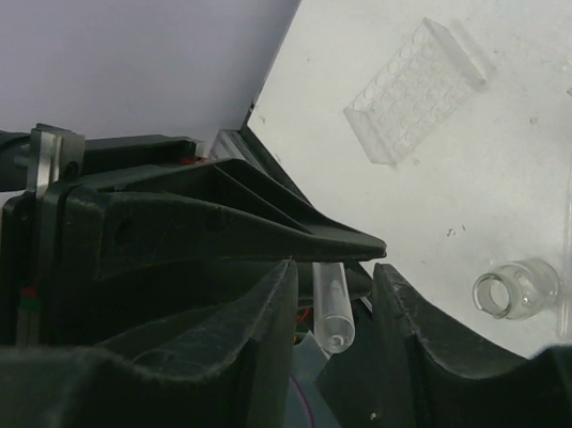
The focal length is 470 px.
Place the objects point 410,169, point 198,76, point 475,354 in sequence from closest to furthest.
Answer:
1. point 475,354
2. point 410,169
3. point 198,76

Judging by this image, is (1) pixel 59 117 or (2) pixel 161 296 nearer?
(2) pixel 161 296

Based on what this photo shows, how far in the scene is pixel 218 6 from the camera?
61.8cm

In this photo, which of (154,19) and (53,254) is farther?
(154,19)

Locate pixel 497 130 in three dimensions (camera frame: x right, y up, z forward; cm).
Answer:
(19.4, 7.7, 40.5)

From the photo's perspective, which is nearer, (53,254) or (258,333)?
(258,333)

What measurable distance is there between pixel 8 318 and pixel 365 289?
0.428 feet

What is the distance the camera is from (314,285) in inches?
6.78

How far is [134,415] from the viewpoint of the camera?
0.128 feet

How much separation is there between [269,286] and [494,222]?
0.353 m

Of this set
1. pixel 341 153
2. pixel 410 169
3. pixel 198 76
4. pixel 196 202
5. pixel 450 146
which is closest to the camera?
pixel 196 202

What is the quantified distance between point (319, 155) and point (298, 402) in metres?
0.323

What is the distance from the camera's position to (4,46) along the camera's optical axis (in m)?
0.535

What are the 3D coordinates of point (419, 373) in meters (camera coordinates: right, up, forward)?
(0.018, -0.021, 0.060)

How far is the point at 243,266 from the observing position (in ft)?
0.593

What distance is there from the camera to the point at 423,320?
3.49 inches

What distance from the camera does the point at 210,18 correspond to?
0.623 meters

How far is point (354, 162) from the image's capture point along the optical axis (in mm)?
546

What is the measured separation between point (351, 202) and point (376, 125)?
0.315 ft

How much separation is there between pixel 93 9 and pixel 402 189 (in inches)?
15.96

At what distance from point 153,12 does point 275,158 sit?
0.237m

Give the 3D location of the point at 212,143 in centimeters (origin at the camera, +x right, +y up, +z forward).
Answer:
(-11.6, 11.3, 76.3)

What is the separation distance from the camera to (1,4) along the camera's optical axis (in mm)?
509
